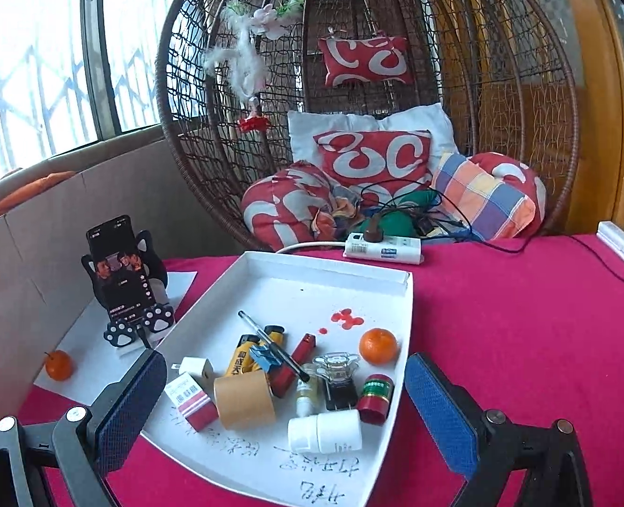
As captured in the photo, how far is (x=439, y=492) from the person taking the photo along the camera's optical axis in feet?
0.52

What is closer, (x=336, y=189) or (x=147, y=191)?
(x=147, y=191)

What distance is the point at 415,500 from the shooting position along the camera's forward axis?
0.16 metres

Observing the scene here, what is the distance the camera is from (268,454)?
20.7 centimetres

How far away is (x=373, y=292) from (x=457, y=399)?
0.32m

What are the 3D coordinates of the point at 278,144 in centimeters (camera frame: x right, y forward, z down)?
(-10.4, 89.0, -35.5)

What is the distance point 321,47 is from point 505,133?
0.66m

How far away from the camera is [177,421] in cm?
23.2

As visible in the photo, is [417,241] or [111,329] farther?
[417,241]

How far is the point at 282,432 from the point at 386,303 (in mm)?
215

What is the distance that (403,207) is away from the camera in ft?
2.08

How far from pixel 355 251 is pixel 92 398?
441 mm

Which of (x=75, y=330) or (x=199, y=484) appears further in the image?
(x=75, y=330)

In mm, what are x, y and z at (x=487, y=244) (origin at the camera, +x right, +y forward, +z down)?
(312, 445, -21)

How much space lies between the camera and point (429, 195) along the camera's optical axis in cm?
73.9

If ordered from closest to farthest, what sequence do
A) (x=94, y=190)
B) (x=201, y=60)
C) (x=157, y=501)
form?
(x=157, y=501) < (x=94, y=190) < (x=201, y=60)

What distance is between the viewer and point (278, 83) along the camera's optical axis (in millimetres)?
858

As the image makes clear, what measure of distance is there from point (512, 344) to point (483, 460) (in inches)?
12.39

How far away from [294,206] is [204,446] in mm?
431

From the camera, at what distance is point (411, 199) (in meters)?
0.74

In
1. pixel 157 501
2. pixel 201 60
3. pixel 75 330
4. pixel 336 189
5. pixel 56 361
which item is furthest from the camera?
pixel 336 189

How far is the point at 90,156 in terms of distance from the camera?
1.456ft

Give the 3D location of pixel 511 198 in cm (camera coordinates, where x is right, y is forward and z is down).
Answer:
(40.9, 48.1, -11.9)
